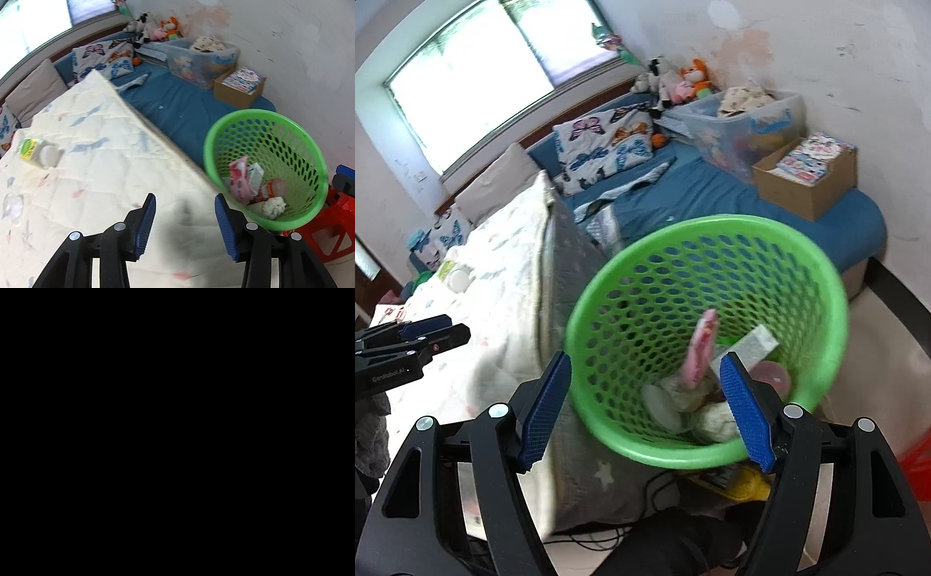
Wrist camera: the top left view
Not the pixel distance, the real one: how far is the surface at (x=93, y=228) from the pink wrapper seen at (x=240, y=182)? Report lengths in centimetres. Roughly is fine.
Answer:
33 cm
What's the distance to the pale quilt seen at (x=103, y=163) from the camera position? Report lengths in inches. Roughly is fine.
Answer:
9 in
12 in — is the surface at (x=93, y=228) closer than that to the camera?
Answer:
Yes
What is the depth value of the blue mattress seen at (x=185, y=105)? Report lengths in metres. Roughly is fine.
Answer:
0.80 m
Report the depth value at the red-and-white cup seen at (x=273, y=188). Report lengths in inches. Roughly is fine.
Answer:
13 in
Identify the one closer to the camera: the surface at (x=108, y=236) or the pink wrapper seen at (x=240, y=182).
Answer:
The surface at (x=108, y=236)
